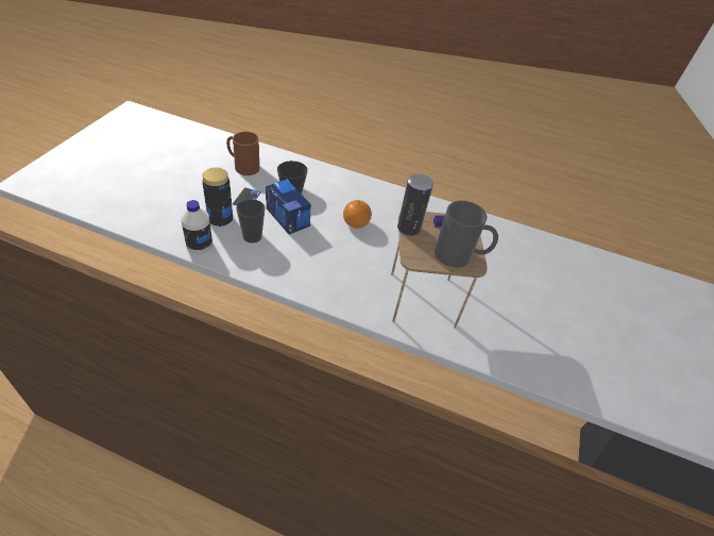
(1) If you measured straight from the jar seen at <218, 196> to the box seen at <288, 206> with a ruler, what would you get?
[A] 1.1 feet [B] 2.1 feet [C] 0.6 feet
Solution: C
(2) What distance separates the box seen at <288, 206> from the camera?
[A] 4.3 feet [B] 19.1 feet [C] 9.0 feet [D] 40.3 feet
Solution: A
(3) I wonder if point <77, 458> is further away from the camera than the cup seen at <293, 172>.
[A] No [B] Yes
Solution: B
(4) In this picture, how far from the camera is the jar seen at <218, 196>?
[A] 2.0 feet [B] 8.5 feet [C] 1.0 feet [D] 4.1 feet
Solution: D
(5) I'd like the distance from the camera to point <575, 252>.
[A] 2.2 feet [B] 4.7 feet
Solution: B
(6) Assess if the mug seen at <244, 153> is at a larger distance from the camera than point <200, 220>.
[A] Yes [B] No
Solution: A
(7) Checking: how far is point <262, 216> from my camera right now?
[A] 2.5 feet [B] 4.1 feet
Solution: B
